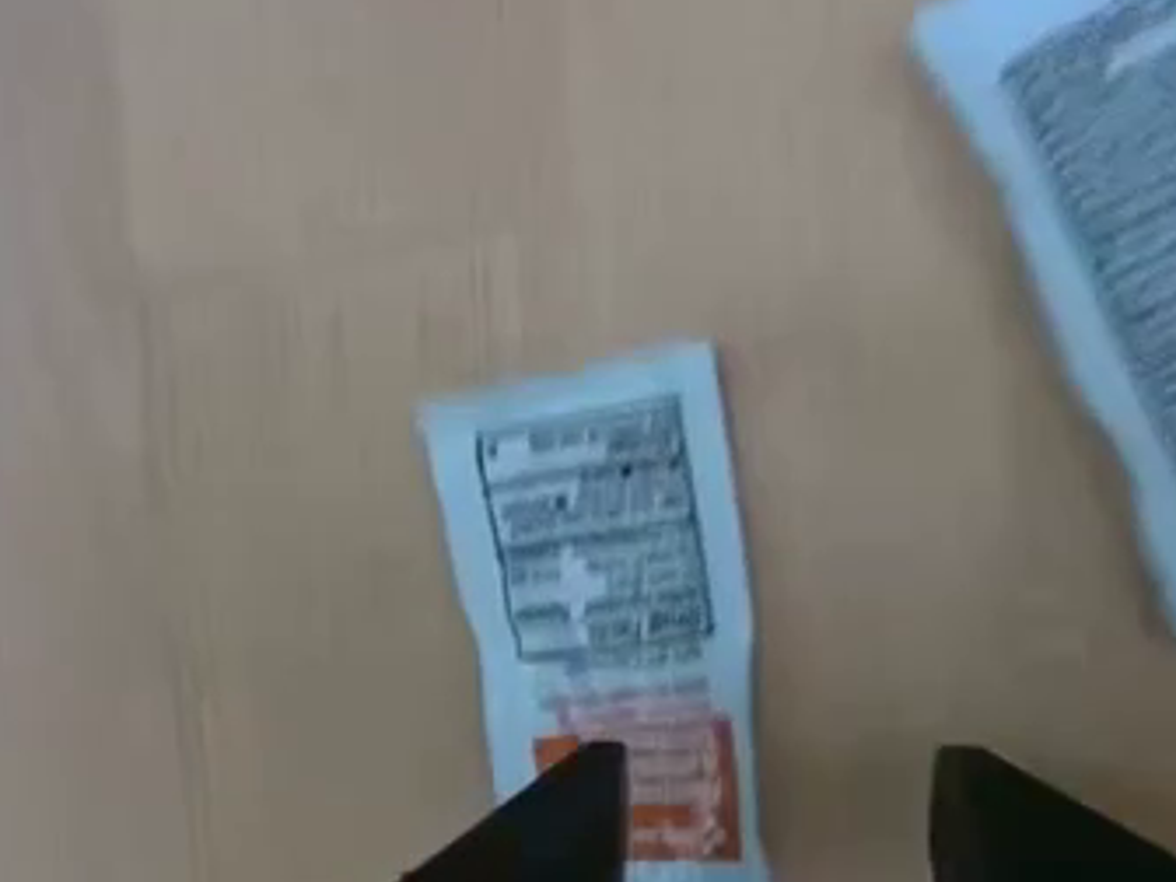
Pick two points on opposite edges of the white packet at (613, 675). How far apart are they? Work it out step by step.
Actual size ≈ 3.0 cm
Edge pixels: (484, 701), (749, 648)
Apparent size = √((749 − 484)² + (701 − 648)²) = 270 px
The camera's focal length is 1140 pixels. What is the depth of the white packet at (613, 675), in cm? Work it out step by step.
Depth = focal length × actual size ÷ apparent size = 1140 × 3.0 ÷ 270 = 12.7 cm
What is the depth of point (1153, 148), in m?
0.10
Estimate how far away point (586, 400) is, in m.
0.12
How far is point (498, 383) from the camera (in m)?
0.12
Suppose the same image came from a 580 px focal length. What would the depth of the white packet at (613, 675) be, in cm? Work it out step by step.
Depth = focal length × actual size ÷ apparent size = 580 × 3.0 ÷ 270 = 6.4 cm
